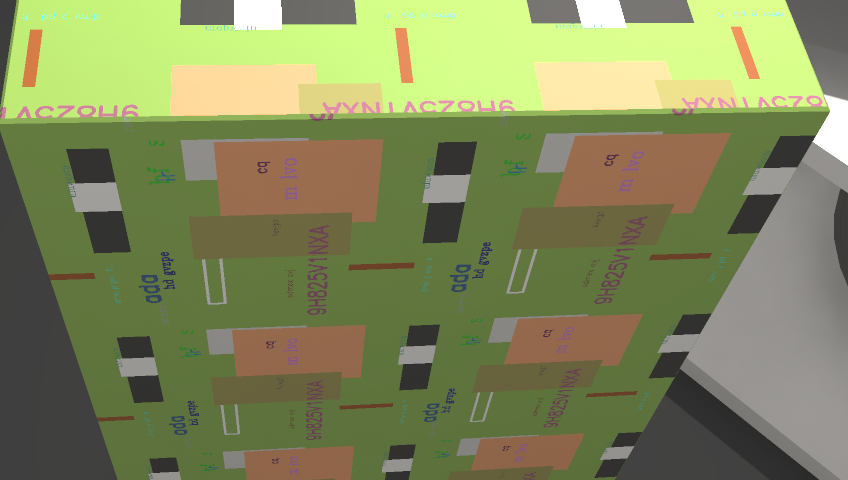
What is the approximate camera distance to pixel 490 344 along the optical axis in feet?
1.072

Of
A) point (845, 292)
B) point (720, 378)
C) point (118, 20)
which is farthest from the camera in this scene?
point (845, 292)

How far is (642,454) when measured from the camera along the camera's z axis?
534 millimetres

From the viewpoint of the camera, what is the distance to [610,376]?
0.352 m

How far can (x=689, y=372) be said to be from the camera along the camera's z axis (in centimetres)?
56.0

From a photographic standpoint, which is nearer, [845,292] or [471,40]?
[471,40]

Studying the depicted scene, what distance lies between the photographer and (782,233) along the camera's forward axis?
23.81 inches

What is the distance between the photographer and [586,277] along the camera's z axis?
0.988 ft

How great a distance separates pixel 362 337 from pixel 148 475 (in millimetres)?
112

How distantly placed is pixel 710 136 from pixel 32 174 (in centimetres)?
15.2

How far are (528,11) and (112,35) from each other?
95 mm

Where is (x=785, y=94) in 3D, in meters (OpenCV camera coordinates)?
(0.082, -0.033, 0.253)

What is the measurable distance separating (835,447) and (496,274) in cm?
31.0

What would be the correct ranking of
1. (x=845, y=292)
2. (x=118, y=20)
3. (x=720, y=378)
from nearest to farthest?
(x=118, y=20) → (x=720, y=378) → (x=845, y=292)

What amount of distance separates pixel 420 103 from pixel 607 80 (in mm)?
44

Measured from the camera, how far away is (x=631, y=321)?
1.063 ft

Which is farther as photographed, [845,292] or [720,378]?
[845,292]

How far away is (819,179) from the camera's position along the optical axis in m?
0.630

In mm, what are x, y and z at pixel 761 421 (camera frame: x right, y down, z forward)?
(164, 88, 541)

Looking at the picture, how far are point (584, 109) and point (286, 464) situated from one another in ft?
0.633

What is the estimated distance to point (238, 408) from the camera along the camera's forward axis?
0.345 meters

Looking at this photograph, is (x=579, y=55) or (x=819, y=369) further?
(x=819, y=369)

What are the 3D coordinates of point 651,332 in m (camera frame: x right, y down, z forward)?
(0.068, 0.028, 0.331)
